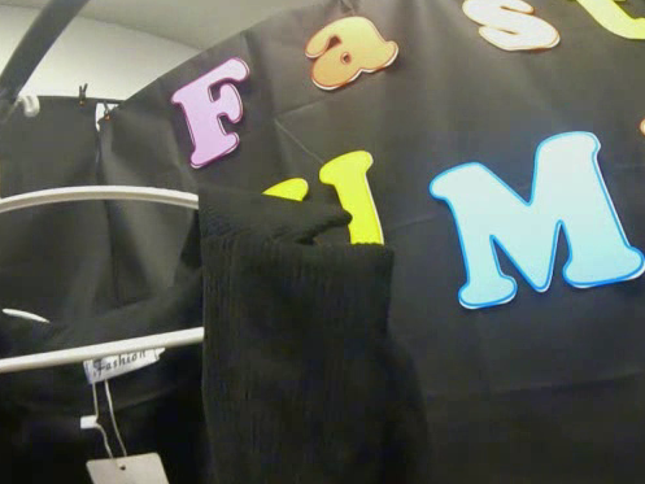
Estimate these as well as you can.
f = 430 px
Which one's nearer, the spot at <256, 335> or the spot at <0, 327>? The spot at <256, 335> sits closer.
quick q: the spot at <46, 310> farther from cam than the spot at <288, 399>? Yes or no? Yes.
How far is the spot at <510, 315> from me, looking through this camera? (Unit: mm) About 621 mm from the camera.
Find the depth of the spot at <480, 92>. (Unit: mm) The depth is 735 mm.
For this image, is the spot at <86, 173> less than 600 mm away from the camera? Yes or no? No.
From the spot at <510, 315>, how far is the spot at <86, 173>? (Unit: mm) I get 1481 mm.
